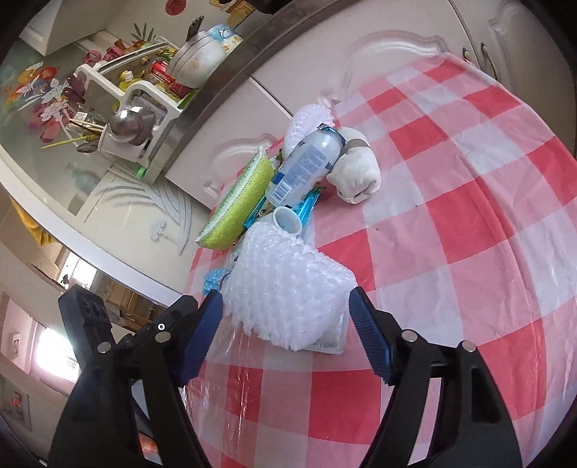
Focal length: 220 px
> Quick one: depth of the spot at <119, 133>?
36.2 centimetres
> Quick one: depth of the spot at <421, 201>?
15.1 centimetres
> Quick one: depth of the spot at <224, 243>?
24.1 centimetres
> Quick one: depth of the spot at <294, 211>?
21.9 centimetres
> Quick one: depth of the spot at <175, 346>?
6.9 centimetres
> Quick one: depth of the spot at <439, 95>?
17.8 centimetres
